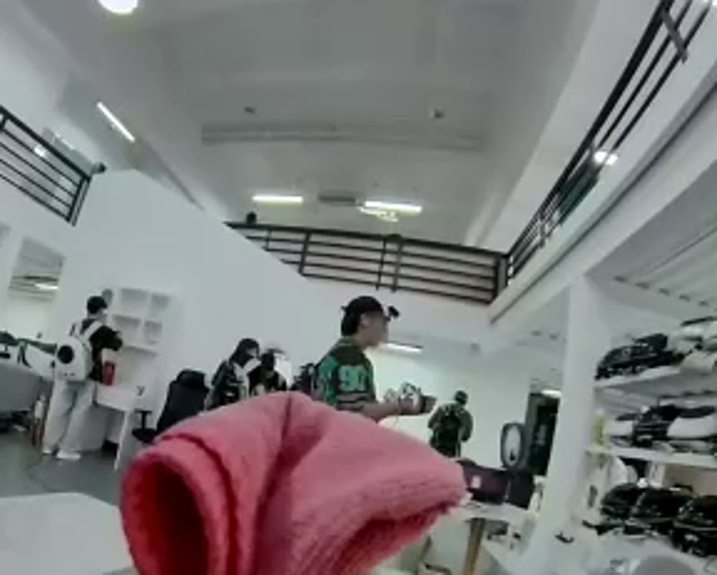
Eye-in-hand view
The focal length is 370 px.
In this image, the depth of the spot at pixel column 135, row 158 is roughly 6473 mm.
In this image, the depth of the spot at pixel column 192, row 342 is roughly 3583 mm.
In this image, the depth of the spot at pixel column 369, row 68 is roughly 5399 mm.
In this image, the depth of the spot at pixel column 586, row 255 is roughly 2701 mm.
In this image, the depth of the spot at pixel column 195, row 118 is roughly 6492 mm.
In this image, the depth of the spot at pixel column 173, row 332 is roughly 3570 mm.
